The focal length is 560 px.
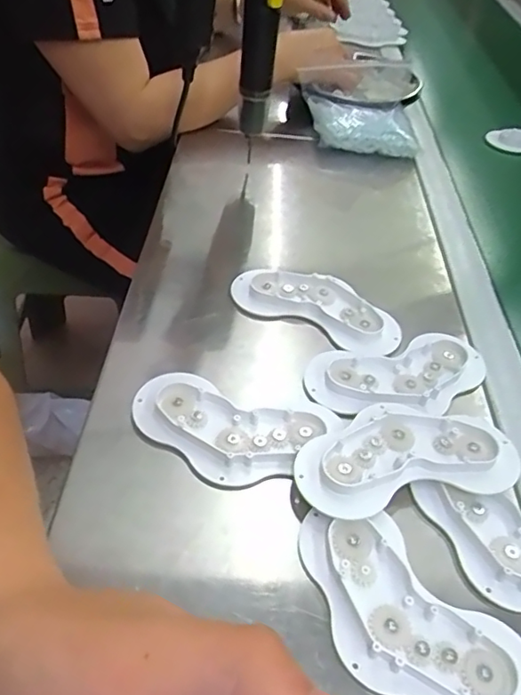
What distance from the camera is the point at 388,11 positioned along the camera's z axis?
108.0 cm

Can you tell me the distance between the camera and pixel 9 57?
65.2 centimetres

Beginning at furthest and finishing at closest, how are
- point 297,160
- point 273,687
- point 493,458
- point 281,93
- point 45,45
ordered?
point 281,93 → point 297,160 → point 45,45 → point 493,458 → point 273,687

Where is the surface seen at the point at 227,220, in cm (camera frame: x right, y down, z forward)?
(-3.6, -13.5, 59.6)

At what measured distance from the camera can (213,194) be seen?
0.633 metres

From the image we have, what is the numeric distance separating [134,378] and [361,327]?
0.627 feet

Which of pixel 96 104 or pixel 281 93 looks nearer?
pixel 96 104

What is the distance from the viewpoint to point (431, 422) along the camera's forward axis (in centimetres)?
38.6

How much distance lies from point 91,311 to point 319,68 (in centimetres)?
81.7

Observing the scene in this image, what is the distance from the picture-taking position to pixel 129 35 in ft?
2.141

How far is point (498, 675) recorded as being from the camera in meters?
0.290

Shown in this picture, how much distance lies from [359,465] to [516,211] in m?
0.635

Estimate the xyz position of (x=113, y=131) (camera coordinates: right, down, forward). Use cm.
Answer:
(-18.0, -26.3, 68.2)

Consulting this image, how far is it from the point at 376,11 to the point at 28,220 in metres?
0.768

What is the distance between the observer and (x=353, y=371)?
1.416ft

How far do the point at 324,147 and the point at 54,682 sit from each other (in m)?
0.669

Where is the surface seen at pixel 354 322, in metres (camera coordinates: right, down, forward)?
(0.079, -0.021, 0.471)

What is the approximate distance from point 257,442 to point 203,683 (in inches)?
9.82

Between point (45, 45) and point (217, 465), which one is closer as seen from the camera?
point (217, 465)

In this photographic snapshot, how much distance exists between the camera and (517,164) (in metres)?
0.760

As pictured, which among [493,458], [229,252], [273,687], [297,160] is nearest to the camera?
[273,687]

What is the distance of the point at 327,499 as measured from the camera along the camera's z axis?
1.121ft
